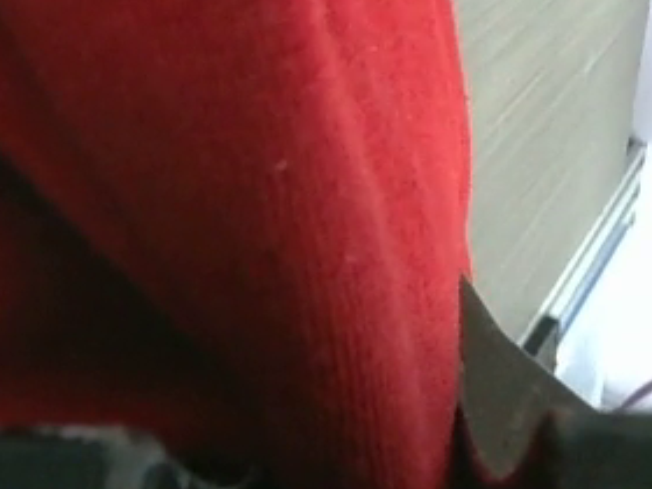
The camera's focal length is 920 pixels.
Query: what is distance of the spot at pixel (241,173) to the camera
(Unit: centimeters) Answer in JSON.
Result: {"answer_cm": 7.5}
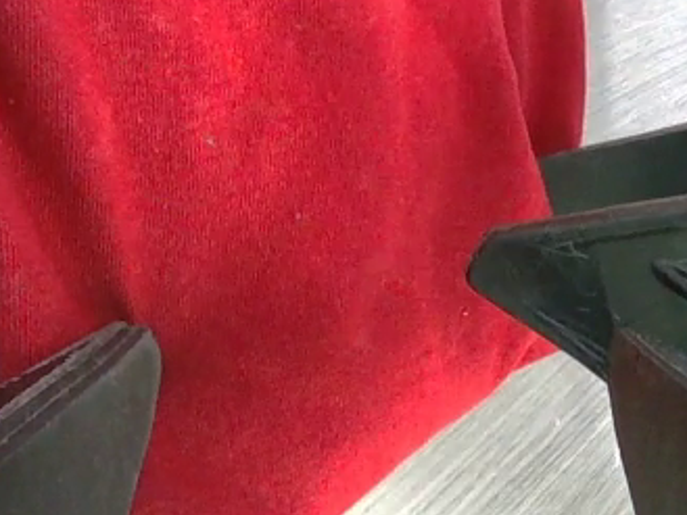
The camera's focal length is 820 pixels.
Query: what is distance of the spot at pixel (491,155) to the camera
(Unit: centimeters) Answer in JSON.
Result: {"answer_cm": 21.1}
